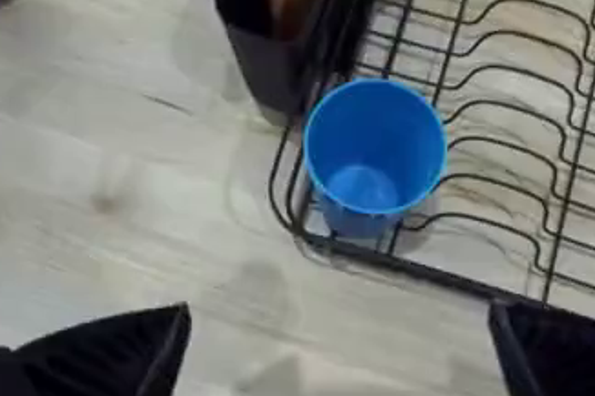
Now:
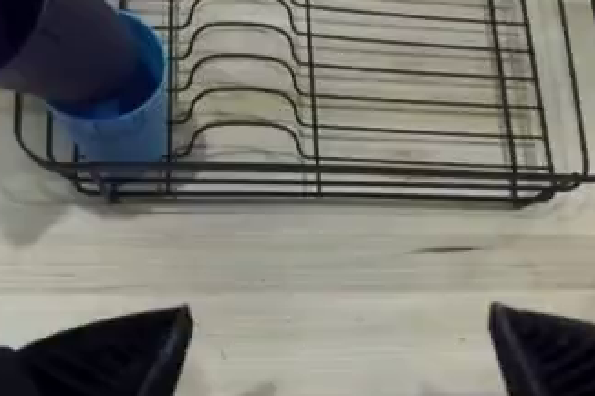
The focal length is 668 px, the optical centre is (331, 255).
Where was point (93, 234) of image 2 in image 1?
[301, 281]
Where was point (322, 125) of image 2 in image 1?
[566, 236]
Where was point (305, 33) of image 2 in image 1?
[579, 129]
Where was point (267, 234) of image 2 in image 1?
[471, 335]
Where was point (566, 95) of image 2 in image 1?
out of view
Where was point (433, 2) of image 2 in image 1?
out of view
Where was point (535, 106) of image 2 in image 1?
out of view
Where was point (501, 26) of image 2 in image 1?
out of view
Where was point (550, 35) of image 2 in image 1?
out of view
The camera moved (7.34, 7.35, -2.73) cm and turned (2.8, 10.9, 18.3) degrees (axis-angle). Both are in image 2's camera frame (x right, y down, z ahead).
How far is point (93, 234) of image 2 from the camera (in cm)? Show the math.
Same point in image 1: (301, 281)
Lens distortion: small
Without the rotation = (301, 281) rotated by (-2.8, -10.9, -18.3) degrees = (188, 343)
Shift in y = 343 - 234 = 109 px
Pixels from centre = 343 - 255 = 88 px
Depth = (focal length * move down - pixels from centre * move ahead) / shift = (668 * 7.35 - 88 * (-2.73)) / 109 = (4909.8 - (-240.24)) / 109 = 5150.04 / 109 = 47.2 cm
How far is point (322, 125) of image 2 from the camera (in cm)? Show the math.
Same point in image 1: (566, 236)
Lens distortion: small
Without the rotation = (566, 236) rotated by (-2.8, -10.9, -18.3) degrees = (421, 218)
Shift in x = 421 - 322 = 99 px
Pixels from centre = 421 - 331 = 90 px
Depth = (focal length * move right - pixels from centre * move ahead) / shift = (668 * 7.34 - 90 * (-2.73)) / 99 = (4903.12 - (-245.7)) / 99 = 5148.82 / 99 = 52.0 cm
